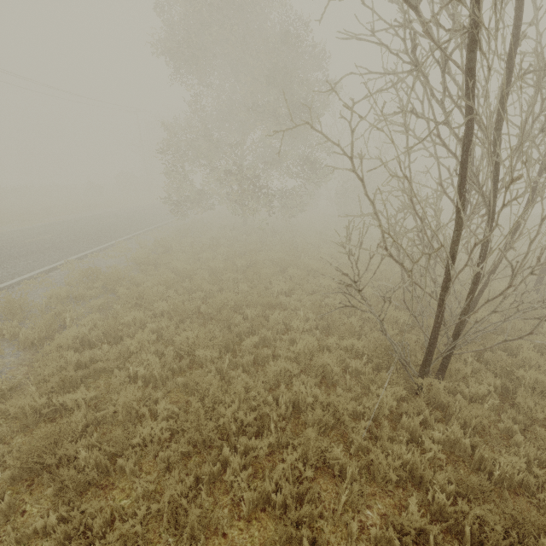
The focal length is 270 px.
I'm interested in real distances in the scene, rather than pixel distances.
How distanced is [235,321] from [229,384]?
194 cm

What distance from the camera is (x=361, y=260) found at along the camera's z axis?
42.6 ft

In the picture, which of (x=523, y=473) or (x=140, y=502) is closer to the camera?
(x=140, y=502)

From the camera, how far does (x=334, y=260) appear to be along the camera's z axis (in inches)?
516

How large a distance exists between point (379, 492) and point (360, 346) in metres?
2.84

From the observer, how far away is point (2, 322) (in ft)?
23.0

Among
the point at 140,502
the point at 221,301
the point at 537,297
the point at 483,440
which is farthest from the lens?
the point at 537,297

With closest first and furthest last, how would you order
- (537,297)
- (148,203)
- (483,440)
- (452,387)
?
(483,440), (452,387), (537,297), (148,203)

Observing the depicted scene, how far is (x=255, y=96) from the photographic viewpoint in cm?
1525

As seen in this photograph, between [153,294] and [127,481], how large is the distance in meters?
5.66

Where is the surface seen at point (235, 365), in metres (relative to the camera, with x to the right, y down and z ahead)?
(-0.83, 2.06, 6.07)

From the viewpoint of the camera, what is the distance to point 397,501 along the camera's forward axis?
3.63m

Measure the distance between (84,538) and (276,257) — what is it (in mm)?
10486

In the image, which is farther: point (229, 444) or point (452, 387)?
point (452, 387)

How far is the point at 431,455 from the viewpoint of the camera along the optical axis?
12.8 ft

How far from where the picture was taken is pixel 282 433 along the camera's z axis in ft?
14.8

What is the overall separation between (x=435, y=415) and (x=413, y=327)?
2.89 metres

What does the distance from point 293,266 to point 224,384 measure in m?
6.83

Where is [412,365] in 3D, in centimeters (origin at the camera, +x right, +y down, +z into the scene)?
(289, 192, 565)

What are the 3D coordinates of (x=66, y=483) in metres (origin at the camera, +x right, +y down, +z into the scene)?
(-2.56, 2.60, 3.38)

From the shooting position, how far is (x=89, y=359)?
5918 millimetres

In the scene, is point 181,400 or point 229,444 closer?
point 229,444
